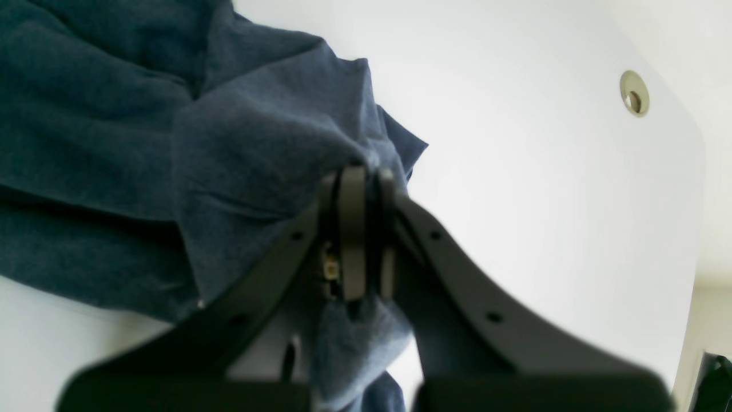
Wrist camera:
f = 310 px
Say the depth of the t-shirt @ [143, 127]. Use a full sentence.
The distance from the camera to the t-shirt @ [143, 127] is 15.5 centimetres.
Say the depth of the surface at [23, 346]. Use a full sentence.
The distance from the camera to the surface at [23, 346] is 15.8 centimetres.
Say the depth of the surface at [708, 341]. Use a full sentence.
The distance from the camera to the surface at [708, 341] is 99.8 centimetres.
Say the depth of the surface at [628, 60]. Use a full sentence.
The distance from the camera to the surface at [628, 60] is 42.5 centimetres.
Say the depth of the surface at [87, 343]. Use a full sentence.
The distance from the camera to the surface at [87, 343] is 16.9 centimetres.
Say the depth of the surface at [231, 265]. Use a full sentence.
The distance from the camera to the surface at [231, 265] is 12.2 centimetres.
